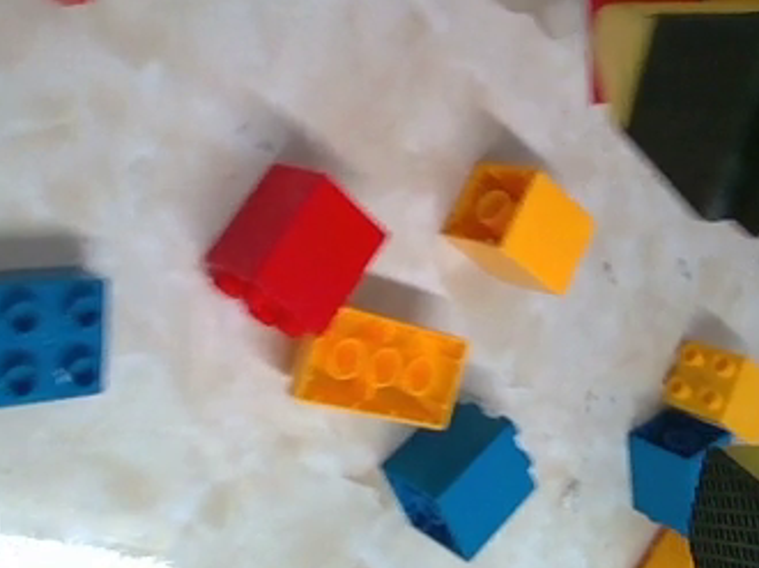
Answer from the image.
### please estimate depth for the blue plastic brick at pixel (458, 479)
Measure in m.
0.30 metres

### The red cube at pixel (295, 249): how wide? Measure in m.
0.04 metres

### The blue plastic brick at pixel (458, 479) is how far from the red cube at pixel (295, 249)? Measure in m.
0.11 metres

